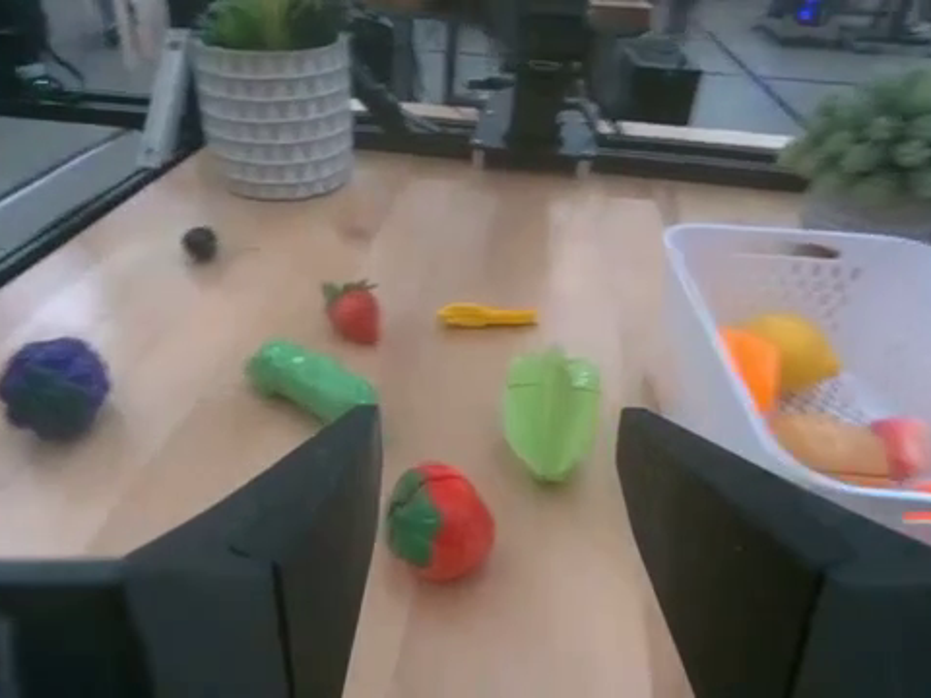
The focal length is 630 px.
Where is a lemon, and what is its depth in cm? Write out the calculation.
Location: (809, 357)
Opposite edges: (776, 315), (816, 383)
Size in the image = √((816 - 776)² + (383 - 315)²) = 79 px
True size ≈ 4.3 cm
Depth = focal length · true size / size in the image = 630 · 4.3 / 79 = 34.3 cm
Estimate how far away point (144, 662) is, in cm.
3.5
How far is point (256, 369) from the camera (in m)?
0.343
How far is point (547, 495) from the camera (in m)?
0.302
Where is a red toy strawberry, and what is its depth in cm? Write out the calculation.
Location: (352, 309)
Opposite edges: (350, 284), (354, 342)
Size in the image = √((354 - 350)² + (342 - 284)²) = 58 px
True size ≈ 3.6 cm
Depth = focal length · true size / size in the image = 630 · 3.6 / 58 = 39.1 cm
